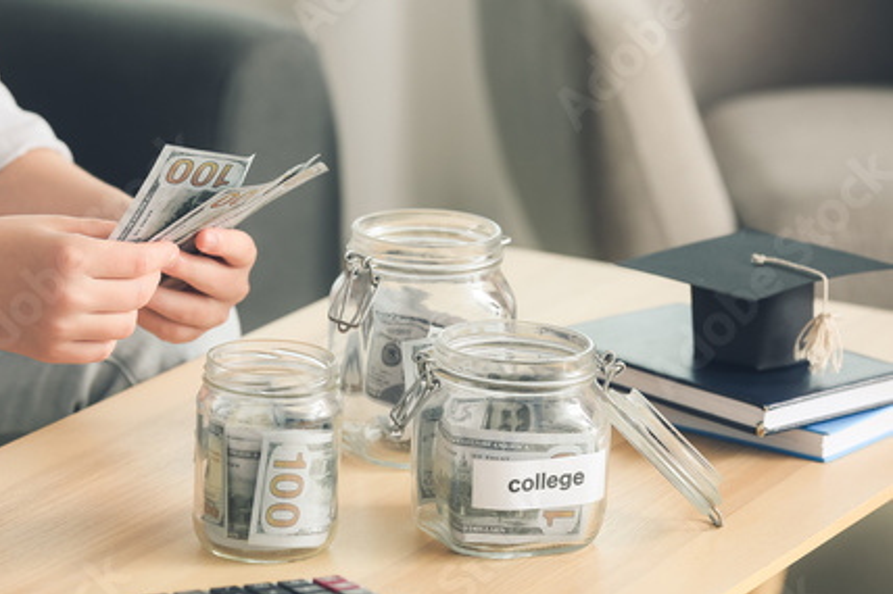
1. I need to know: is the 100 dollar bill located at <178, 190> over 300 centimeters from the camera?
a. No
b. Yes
a
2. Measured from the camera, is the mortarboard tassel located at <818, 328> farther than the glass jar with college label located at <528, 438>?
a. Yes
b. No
a
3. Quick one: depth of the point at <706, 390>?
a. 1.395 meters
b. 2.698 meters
a
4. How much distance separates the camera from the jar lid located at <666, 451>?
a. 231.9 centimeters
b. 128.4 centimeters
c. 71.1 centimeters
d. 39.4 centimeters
b
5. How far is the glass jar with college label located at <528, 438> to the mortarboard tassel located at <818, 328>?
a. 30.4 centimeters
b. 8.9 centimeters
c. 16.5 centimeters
a
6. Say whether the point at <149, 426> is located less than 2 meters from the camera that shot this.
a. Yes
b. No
a
